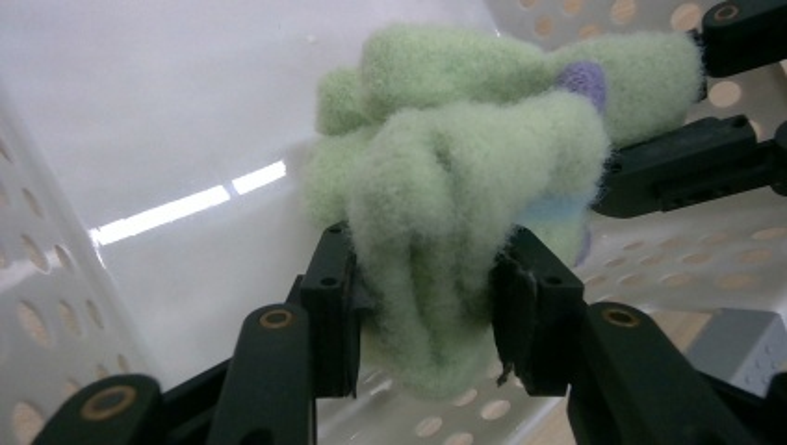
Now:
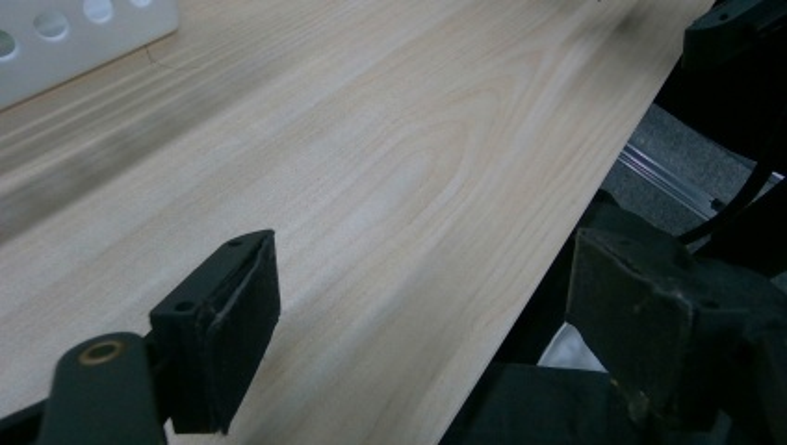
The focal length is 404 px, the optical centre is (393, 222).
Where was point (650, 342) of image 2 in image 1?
on the gripper
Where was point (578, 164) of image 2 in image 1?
out of view
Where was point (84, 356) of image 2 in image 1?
on the gripper
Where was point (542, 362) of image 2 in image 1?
out of view
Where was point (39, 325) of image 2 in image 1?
out of view
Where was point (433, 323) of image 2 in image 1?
out of view
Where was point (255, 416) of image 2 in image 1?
out of view
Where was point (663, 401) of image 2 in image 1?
on the gripper
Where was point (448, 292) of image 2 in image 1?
out of view
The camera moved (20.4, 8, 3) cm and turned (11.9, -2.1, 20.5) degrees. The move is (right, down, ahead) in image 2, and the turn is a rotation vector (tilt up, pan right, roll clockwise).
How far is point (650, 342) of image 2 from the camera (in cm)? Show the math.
In image 1: it moves with the camera, so can't triangulate
Depth ≈ 6.7 cm
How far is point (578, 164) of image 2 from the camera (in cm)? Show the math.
In image 1: out of view, so can't triangulate
Depth ≈ 18.1 cm
